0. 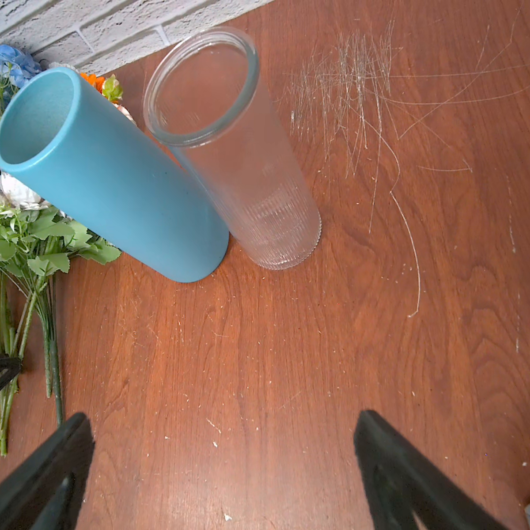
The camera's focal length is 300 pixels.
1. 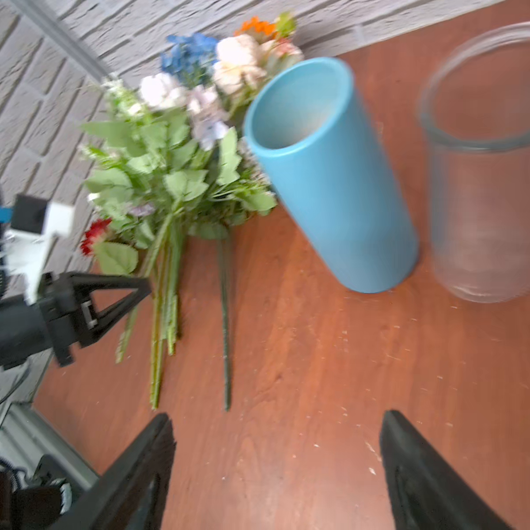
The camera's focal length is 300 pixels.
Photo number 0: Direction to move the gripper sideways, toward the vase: left.
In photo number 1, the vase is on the right.
